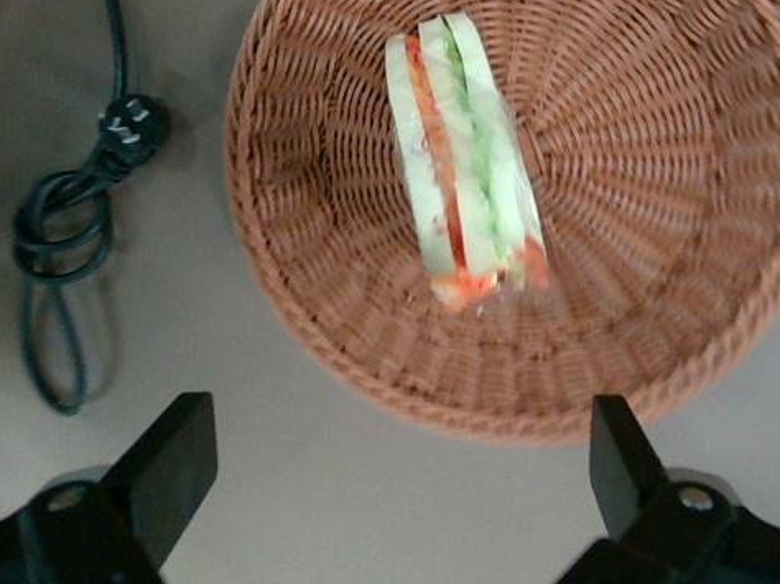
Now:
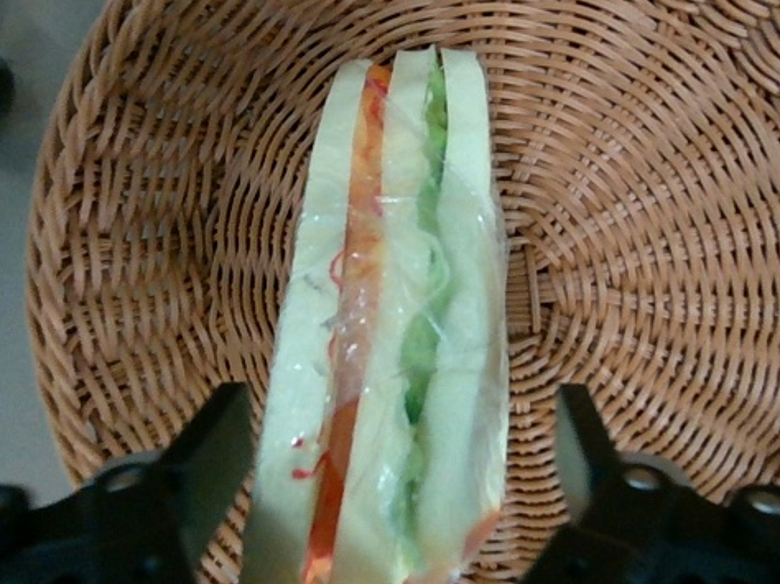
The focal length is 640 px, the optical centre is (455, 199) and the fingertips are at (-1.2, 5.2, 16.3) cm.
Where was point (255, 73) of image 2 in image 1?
[331, 60]
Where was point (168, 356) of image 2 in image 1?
[323, 251]
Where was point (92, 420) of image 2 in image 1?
[293, 294]
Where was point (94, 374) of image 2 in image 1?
[286, 266]
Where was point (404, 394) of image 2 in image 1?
[478, 186]
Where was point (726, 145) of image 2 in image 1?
[629, 29]
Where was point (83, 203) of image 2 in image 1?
[255, 164]
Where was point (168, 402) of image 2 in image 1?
[331, 278]
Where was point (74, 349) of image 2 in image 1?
[272, 253]
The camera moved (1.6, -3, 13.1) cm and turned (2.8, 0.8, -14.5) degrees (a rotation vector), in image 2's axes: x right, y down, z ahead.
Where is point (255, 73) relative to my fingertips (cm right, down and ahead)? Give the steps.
Match in image 1: (331, 60)
Lens distortion: small
Without the rotation = (331, 60) rotated by (-2.8, -0.8, 14.5) degrees = (358, 64)
Parallax in x = 358 - 255 = 103 px
Pixels from centre = 358 - 455 = -97 px
Depth = (focal length * move right - pixels from centre * move ahead) / parallax = (640 * 1.6 - (-97) * 13.1) / 103 = (1024 - (-1270.7)) / 103 = 2294.7 / 103 = 22.3 cm
Right of the camera = (x - centre x) * depth / focal length = (255 - 455) * 22.3 / 640 = -7.0 cm
Down from the camera = (y - centre y) * depth / focal length = (73 - 199) * 22.3 / 640 = -4.4 cm
From the fingertips = (right, down, depth) - fingertips = (-7.0, -4.4, 22.3) - (-1.2, 5.2, 16.3) = (-5.8, -9.6, 6.0) cm
Would closing now pinch that exact spot? no
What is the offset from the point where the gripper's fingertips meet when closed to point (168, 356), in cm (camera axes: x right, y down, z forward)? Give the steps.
Match in image 1: (323, 251)
Lens distortion: small
Without the rotation = (323, 251) rotated by (-2.8, -0.8, 14.5) degrees = (300, 246)
Parallax in x = 300 - 168 = 132 px
Pixels from centre = 300 - 455 = -155 px
Depth = (focal length * move right - pixels from centre * move ahead) / parallax = (640 * 1.6 - (-155) * 13.1) / 132 = (1024 - (-2030.5)) / 132 = 3054.5 / 132 = 23.1 cm
Right of the camera = (x - centre x) * depth / focal length = (168 - 455) * 23.1 / 640 = -10.4 cm
Down from the camera = (y - centre y) * depth / focal length = (356 - 199) * 23.1 / 640 = 5.7 cm
From the fingertips = (right, down, depth) - fingertips = (-10.4, 5.7, 23.1) - (-1.2, 5.2, 16.3) = (-9.2, 0.5, 6.8) cm
Would closing now pinch that exact spot? no
